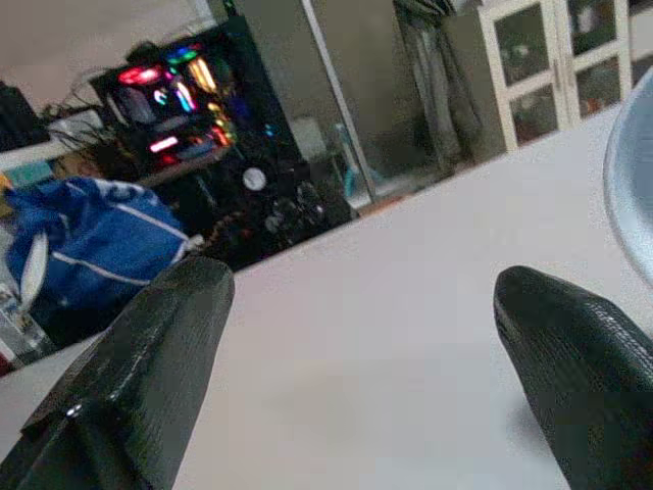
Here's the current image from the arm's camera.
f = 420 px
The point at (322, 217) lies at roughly 81.7 cm from the camera.
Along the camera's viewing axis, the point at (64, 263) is 69.5 cm out.
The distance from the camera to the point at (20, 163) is 82.3 cm.
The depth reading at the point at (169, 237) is 76.4 cm.
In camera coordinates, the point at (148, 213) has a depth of 77.9 cm.
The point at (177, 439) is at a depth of 7.3 cm.
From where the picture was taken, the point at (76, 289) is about 71.1 cm away.
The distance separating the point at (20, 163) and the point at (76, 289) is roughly 31.8 cm.
